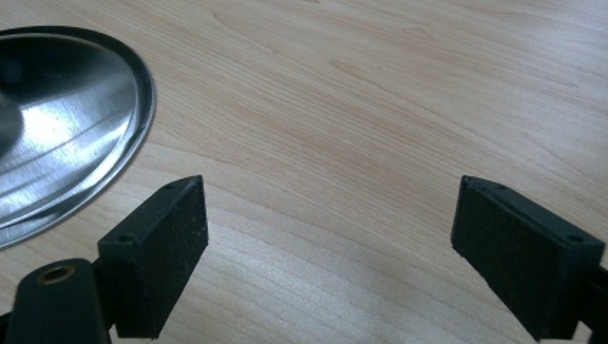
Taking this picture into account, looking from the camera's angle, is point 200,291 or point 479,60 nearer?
point 200,291

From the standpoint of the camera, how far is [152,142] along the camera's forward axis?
15.7 cm

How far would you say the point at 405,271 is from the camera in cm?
13.1

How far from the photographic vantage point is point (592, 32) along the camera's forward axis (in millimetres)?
221

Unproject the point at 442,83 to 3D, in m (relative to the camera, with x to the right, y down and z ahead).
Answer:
(0.084, -0.053, 0.188)

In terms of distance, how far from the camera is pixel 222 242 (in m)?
0.134

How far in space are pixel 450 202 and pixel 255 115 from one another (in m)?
0.109

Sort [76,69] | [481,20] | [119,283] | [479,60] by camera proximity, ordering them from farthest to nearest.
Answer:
1. [481,20]
2. [479,60]
3. [76,69]
4. [119,283]

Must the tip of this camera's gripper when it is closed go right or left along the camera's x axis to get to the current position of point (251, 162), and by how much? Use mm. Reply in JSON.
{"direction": "left", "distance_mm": 34}

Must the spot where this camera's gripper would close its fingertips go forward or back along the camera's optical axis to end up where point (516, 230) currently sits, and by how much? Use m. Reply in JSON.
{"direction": "back", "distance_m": 0.039}

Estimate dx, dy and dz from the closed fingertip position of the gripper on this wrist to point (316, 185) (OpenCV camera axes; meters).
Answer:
(-0.003, 0.000, 0.038)

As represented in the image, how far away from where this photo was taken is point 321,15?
218mm

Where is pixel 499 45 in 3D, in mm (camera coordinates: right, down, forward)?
(133, -86, 209)

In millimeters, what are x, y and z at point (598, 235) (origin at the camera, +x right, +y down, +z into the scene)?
(137, 30, 143)

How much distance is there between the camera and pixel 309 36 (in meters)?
0.205

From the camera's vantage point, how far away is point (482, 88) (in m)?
0.188

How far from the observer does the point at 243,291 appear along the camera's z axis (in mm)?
124

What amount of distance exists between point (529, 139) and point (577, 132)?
0.030 metres

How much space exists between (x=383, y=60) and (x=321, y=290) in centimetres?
14.4

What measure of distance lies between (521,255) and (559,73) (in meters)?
0.188

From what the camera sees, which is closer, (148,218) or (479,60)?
(148,218)

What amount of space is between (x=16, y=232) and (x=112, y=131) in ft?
0.191

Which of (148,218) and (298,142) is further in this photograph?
(298,142)

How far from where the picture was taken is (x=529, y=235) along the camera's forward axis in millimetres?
69

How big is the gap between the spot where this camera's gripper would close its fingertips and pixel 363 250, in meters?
0.040

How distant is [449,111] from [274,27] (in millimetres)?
124

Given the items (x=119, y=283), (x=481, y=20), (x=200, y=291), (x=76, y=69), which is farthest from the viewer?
(x=481, y=20)
